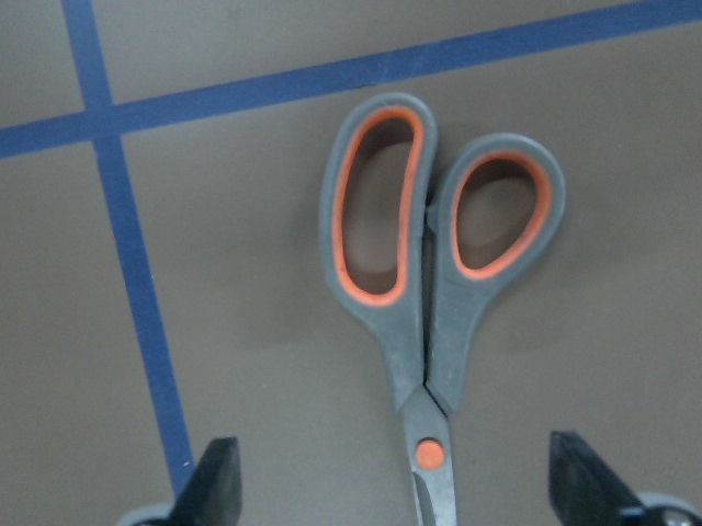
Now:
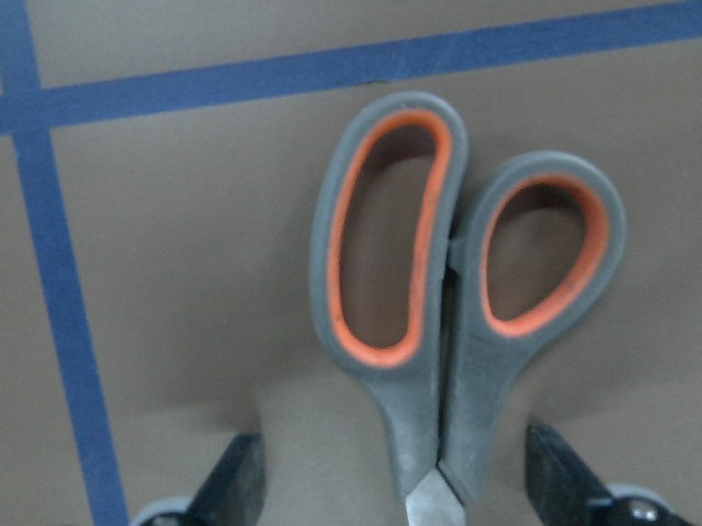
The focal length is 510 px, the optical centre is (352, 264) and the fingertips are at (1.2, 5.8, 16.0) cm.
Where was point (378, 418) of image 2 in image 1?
[376, 347]
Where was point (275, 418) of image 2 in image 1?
[297, 350]
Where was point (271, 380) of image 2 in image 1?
[293, 321]
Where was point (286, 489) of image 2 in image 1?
[306, 406]
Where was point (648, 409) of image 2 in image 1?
[596, 336]
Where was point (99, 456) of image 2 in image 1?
[163, 384]
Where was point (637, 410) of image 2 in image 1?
[587, 337]
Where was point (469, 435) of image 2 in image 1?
[447, 358]
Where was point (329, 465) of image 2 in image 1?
[341, 387]
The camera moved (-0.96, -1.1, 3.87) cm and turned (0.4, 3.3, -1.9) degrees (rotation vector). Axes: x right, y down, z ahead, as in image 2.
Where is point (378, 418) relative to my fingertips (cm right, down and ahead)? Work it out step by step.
Same point in image 1: (376, 347)
Lens distortion: small
Corrected for the turn = (376, 347) rotated by (-0.4, -3.3, 1.9) degrees = (344, 351)
Disparity in y = 351 - 418 = -67 px
Pixels from centre = 351 - 264 = 87 px
Depth = (focal length × move down - pixels from centre × move ahead) / disparity = (510 × (-1.1) - 87 × 3.87) / (-67) = (-561 - 336.69) / (-67) = -897.69 / (-67) = 13.4 cm
Right of the camera = (x - centre x) × depth / focal length = (378 - 352) × 13.4 / 510 = 0.7 cm
Down from the camera = (y - centre y) × depth / focal length = (418 - 264) × 13.4 / 510 = 4.0 cm
From the fingertips = (right, down, depth) - fingertips = (0.7, 4.0, 13.4) - (1.2, 5.8, 16.0) = (-0.5, -1.8, -2.6) cm
Would closing now pinch that exact spot? no
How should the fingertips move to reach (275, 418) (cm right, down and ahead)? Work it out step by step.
Same point in image 1: (297, 350)
Lens distortion: small
Corrected for the turn = (297, 350) rotated by (-0.4, -3.3, 1.9) degrees = (264, 352)
Disparity in y = 352 - 418 = -66 px
Pixels from centre = 352 - 264 = 88 px
Depth = (focal length × move down - pixels from centre × move ahead) / disparity = (510 × (-1.1) - 88 × 3.87) / (-66) = (-561 - 340.56) / (-66) = -901.56 / (-66) = 13.7 cm
Right of the camera = (x - centre x) × depth / focal length = (275 - 352) × 13.7 / 510 = -2.1 cm
Down from the camera = (y - centre y) × depth / focal length = (418 - 264) × 13.7 / 510 = 4.1 cm
From the fingertips = (right, down, depth) - fingertips = (-2.1, 4.1, 13.7) - (1.2, 5.8, 16.0) = (-3.3, -1.7, -2.3) cm
Would closing now pinch that exact spot? no
